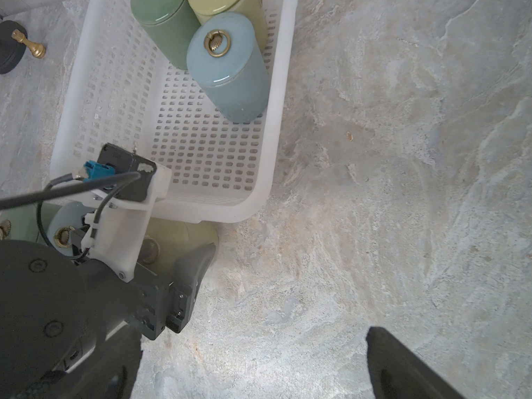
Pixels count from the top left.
fingertip-to-basket @ (217, 209) lateral offset:
1.3 inches to the left
the basket @ (217, 209) approach depth from the fingertips:
4.8 inches
